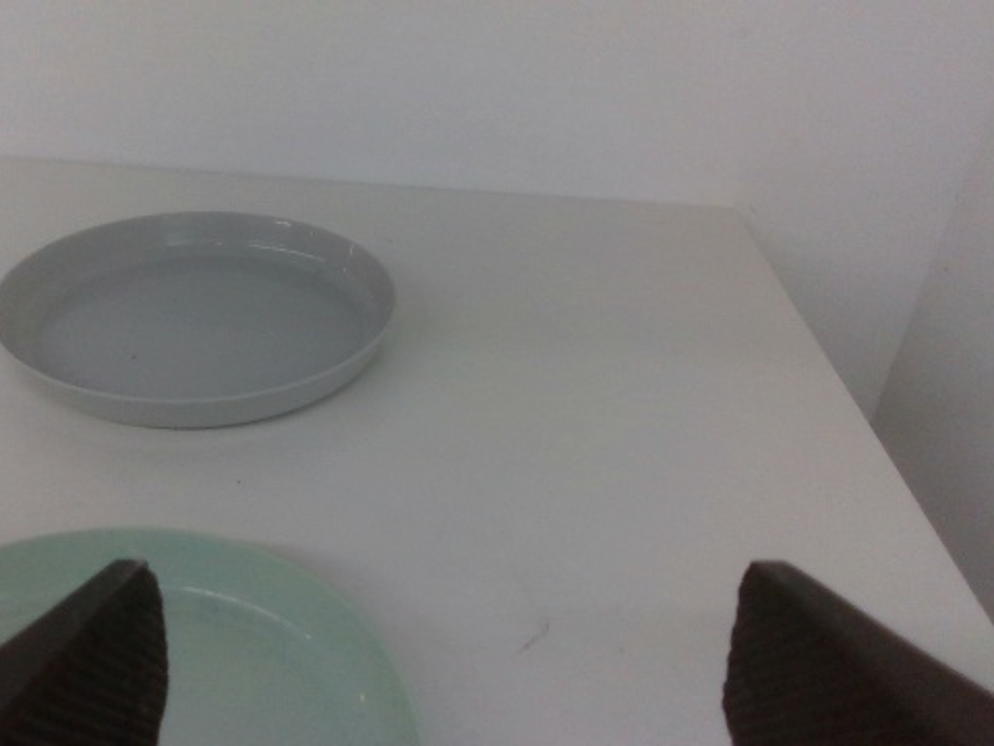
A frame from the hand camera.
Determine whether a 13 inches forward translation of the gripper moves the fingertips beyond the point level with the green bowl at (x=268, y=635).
yep
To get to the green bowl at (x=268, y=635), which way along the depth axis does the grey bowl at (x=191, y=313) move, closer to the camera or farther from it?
closer
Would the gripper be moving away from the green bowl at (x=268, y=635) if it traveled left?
nope
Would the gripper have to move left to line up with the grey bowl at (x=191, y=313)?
yep
